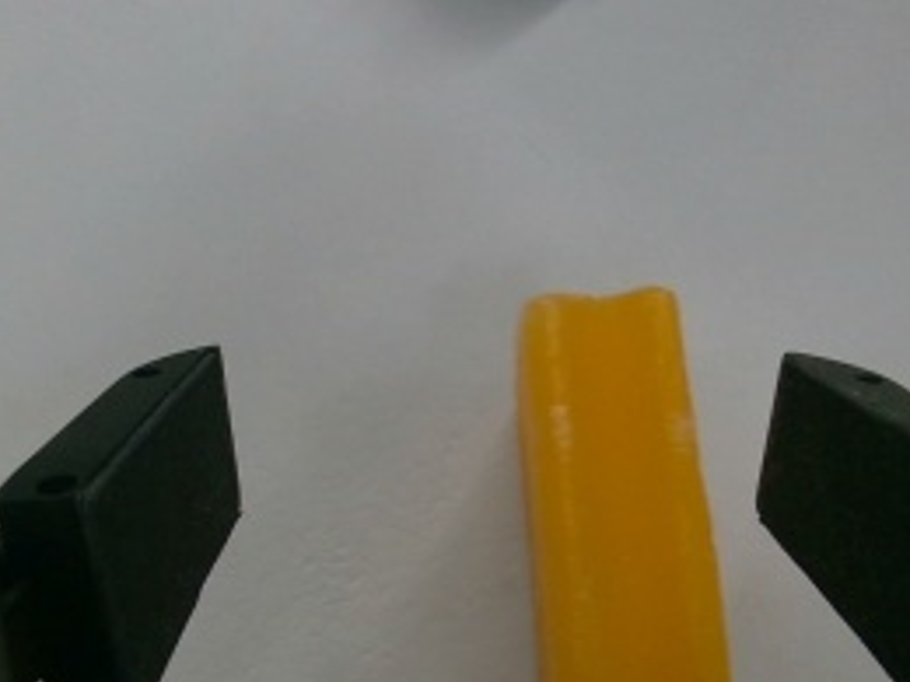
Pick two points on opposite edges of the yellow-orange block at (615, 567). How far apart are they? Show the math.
True size ≈ 2.9 cm
Edge pixels: (538, 574), (716, 560)
Apparent size = √((716 − 538)² + (574 − 560)²) = 179 px
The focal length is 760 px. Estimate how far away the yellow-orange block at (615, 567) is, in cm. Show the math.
Depth = focal length × true size ÷ apparent size = 760 × 2.9 ÷ 179 = 12.3 cm
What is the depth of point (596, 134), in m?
0.23
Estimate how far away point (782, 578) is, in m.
0.19
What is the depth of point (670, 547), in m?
0.12
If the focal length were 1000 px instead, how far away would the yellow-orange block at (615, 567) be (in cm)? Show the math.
Depth = focal length × true size ÷ apparent size = 1000 × 2.9 ÷ 179 = 16.2 cm
